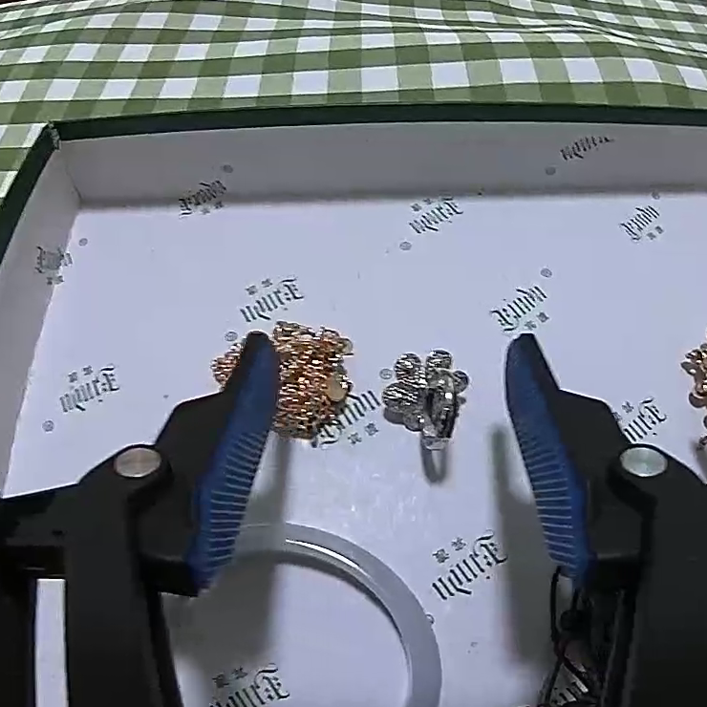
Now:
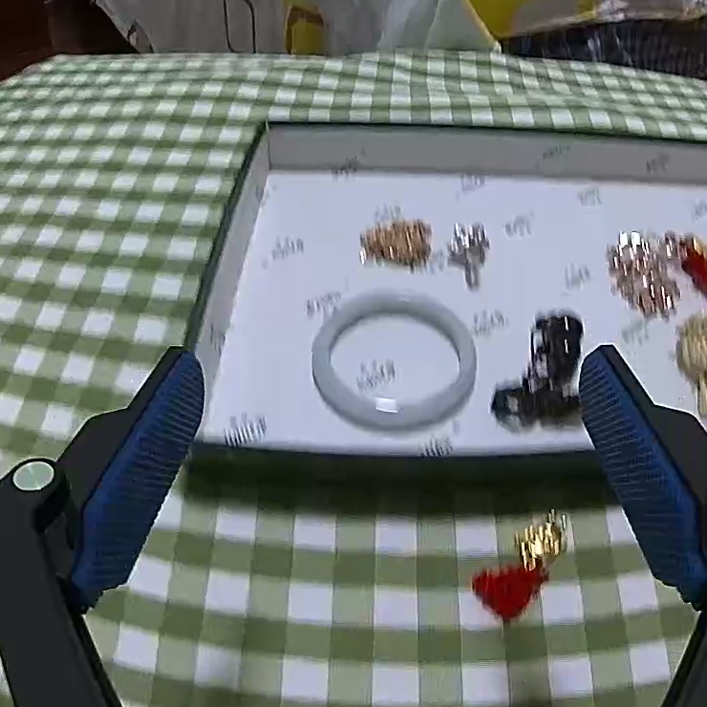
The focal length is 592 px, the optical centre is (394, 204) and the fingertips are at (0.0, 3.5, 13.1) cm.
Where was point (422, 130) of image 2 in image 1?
[343, 118]
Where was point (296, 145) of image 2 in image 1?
[118, 162]
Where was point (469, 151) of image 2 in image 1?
[428, 154]
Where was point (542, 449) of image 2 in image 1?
out of view
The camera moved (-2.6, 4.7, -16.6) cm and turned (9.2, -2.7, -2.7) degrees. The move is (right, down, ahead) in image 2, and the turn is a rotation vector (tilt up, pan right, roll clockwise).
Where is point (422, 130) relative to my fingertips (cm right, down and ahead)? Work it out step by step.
Same point in image 1: (343, 118)
Lens distortion: small
With the camera's turn undone = (343, 118) rotated by (-9.2, 2.7, 2.7) degrees = (373, 212)
Disparity in y = 212 - 130 = 82 px
Pixels from centre = 212 - 204 = 8 px
Depth = (focal length * move down - pixels from centre * move ahead) / disparity = (592 * 4.7 - 8 * (-16.6)) / 82 = (2782.4 - (-132.8)) / 82 = 2915.2 / 82 = 35.6 cm
Right of the camera = (x - centre x) * depth / focal length = (422 - 394) * 35.6 / 592 = 1.7 cm
Down from the camera = (y - centre y) * depth / focal length = (130 - 204) * 35.6 / 592 = -4.5 cm
From the fingertips = (right, down, depth) - fingertips = (1.7, -4.5, 35.6) - (0.0, 3.5, 13.1) = (1.7, -8.0, 22.5) cm
Would closing now pinch that exact spot? no
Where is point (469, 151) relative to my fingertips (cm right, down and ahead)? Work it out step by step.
Same point in image 1: (428, 154)
Lens distortion: small
With the camera's turn undone = (428, 154) rotated by (-9.2, 2.7, 2.7) degrees = (456, 252)
Disparity in y = 252 - 151 = 101 px
Pixels from centre = 252 - 204 = 48 px
Depth = (focal length * move down - pixels from centre * move ahead) / disparity = (592 * 4.7 - 48 * (-16.6)) / 101 = (2782.4 - (-796.8)) / 101 = 3579.2 / 101 = 35.4 cm
Right of the camera = (x - centre x) * depth / focal length = (469 - 394) * 35.4 / 592 = 4.5 cm
Down from the camera = (y - centre y) * depth / focal length = (151 - 204) * 35.4 / 592 = -3.2 cm
From the fingertips = (right, down, depth) - fingertips = (4.5, -3.2, 35.4) - (0.0, 3.5, 13.1) = (4.5, -6.7, 22.3) cm
Would closing now pinch that exact spot? no
